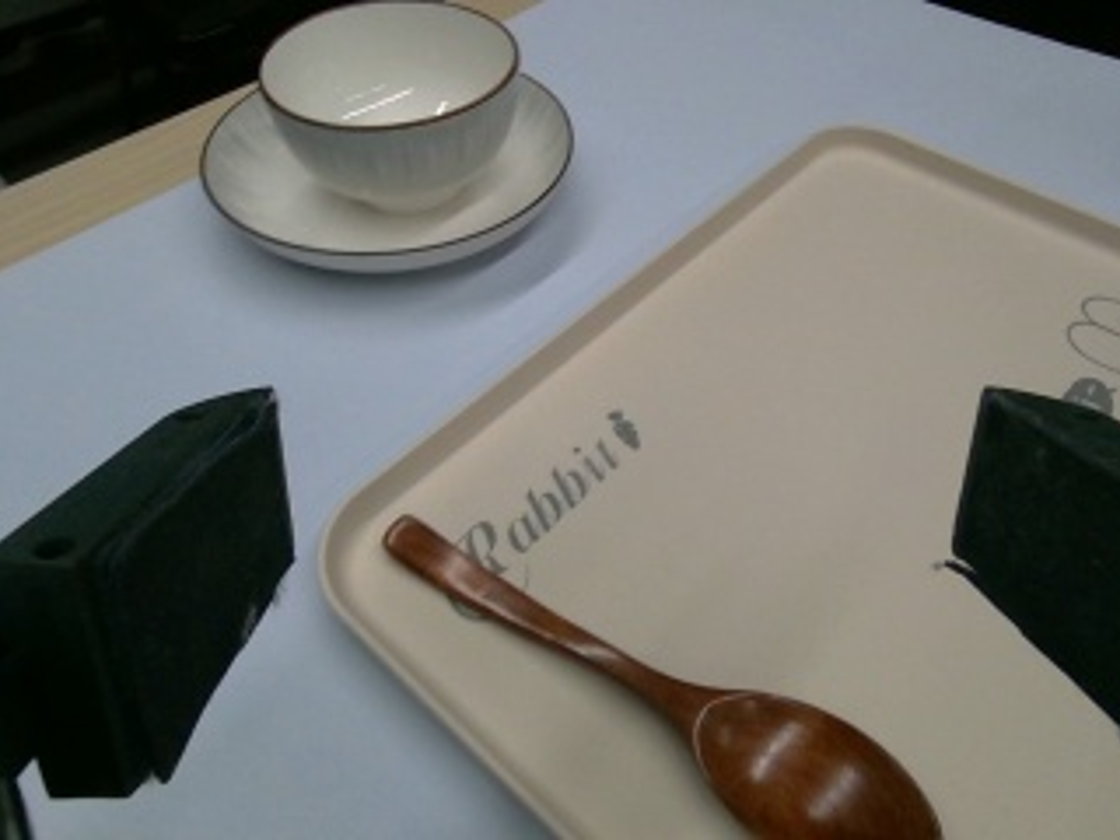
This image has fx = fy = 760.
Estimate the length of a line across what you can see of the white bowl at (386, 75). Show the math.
True size ~ 10.2 cm
Edge pixels: (267, 106), (512, 106)
Size in pixels = 512 - 267 = 245 px
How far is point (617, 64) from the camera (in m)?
0.487
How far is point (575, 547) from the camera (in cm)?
26.6
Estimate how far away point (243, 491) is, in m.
0.082
